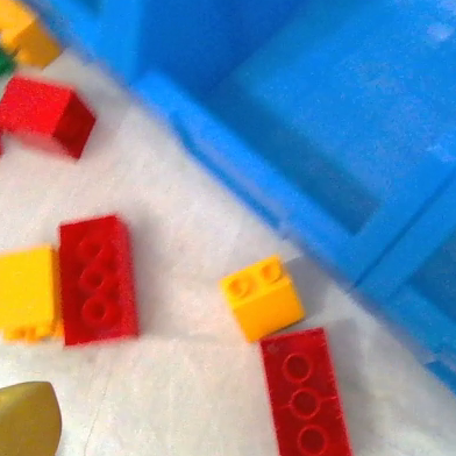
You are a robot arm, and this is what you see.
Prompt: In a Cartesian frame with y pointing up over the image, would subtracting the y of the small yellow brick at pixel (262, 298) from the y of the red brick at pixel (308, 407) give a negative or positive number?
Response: Negative

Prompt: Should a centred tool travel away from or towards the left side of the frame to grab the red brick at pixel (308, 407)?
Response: Away from

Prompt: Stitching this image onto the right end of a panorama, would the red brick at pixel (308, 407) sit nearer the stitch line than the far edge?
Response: No

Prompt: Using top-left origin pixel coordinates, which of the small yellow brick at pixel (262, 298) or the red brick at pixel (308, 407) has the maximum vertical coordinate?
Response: The red brick

